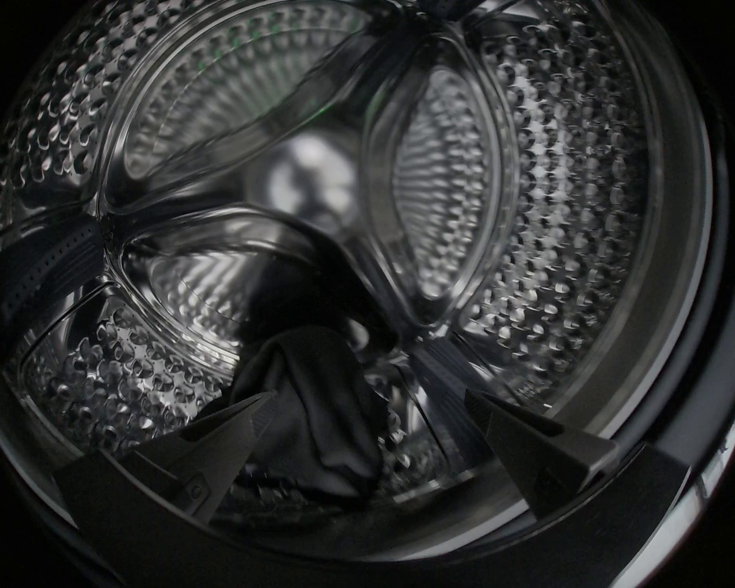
- the dark garment at [317, 418] depth value: 11 centimetres
- the surface at [339, 469] depth value: 10 centimetres
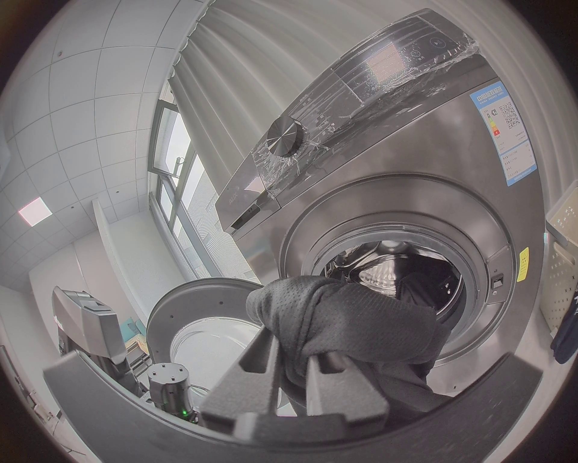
- the surface at [403, 156] depth value: 14 centimetres
- the surface at [253, 245] depth value: 36 centimetres
